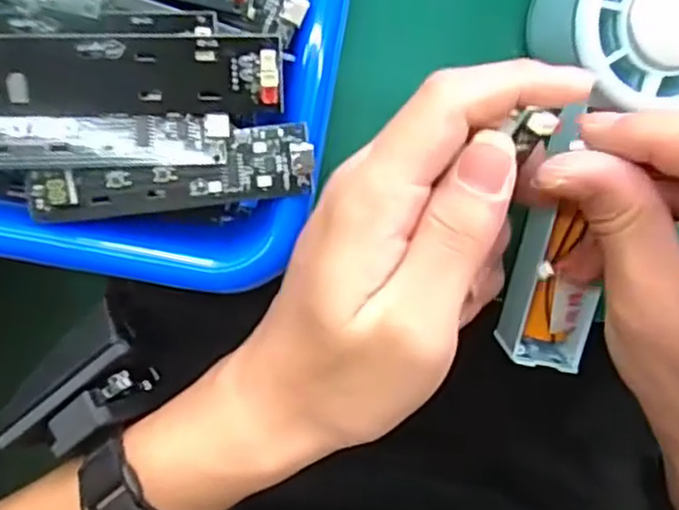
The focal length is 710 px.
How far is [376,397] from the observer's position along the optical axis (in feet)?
0.698

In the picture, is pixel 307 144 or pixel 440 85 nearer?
pixel 440 85

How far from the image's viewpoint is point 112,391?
0.853ft

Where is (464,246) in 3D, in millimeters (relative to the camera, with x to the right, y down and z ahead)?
(35, -2, 200)

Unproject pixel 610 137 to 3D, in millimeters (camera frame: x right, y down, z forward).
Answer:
(78, -34, 204)

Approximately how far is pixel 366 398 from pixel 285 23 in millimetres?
122

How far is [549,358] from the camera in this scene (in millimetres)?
267

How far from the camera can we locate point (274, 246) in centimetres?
23.8

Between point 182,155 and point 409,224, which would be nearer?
point 409,224

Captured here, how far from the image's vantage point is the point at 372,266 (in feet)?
0.665

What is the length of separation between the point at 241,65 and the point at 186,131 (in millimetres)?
28

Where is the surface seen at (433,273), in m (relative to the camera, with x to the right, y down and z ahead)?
(0.026, 0.005, 0.199)

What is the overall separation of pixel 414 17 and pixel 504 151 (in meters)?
0.108

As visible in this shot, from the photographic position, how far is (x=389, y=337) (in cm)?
20.1

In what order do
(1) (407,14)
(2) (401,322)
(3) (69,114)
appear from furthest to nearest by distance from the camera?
(1) (407,14) → (3) (69,114) → (2) (401,322)

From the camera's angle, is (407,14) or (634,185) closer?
(634,185)

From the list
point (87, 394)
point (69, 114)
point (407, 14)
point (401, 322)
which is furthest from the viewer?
point (407, 14)

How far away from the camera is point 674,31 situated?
215mm

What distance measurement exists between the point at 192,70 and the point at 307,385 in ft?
0.335

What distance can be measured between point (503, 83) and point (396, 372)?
0.287 feet

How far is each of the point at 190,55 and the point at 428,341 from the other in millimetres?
110

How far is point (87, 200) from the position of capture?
0.765ft

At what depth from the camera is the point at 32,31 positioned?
0.210m
